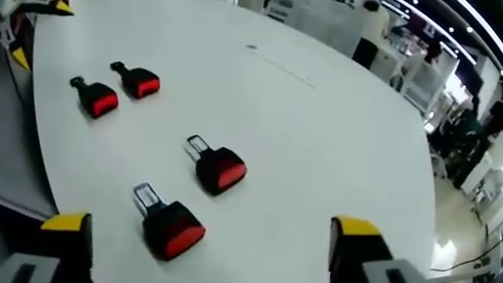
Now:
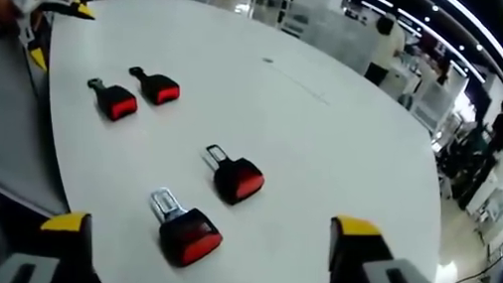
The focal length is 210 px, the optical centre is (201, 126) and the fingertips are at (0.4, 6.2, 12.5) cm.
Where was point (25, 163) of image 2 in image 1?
[12, 168]
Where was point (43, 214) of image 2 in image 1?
[33, 217]
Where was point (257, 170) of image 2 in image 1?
[239, 159]
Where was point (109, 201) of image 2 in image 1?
[96, 198]
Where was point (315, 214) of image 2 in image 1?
[303, 203]
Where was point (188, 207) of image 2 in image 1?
[170, 200]
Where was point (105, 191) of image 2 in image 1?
[90, 189]
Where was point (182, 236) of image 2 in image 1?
[164, 230]
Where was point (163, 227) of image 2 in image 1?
[146, 222]
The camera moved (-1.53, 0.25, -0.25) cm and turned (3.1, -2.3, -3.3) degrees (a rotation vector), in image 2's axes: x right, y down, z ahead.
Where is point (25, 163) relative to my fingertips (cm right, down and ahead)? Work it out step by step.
Same point in image 1: (12, 168)
Lens distortion: too large to triangulate
Estimated depth ≈ 20.5 cm
Right of the camera ≈ -23.8 cm
Down from the camera ≈ 5.0 cm
Offset = (right, down, depth) - fingertips = (-23.8, 5.0, 20.5) - (0.4, 6.2, 12.5) = (-24.2, -1.2, 8.0) cm
If I closed now, would that point be between the fingertips? no
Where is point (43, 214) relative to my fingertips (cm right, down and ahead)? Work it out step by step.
Same point in image 1: (33, 217)
Lens distortion: too large to triangulate
Estimated depth ≈ 16.7 cm
Right of the camera ≈ -17.5 cm
Down from the camera ≈ 9.8 cm
Offset = (right, down, depth) - fingertips = (-17.5, 9.8, 16.7) - (0.4, 6.2, 12.5) = (-17.9, 3.6, 4.2) cm
If I closed now, would that point be between the fingertips? no
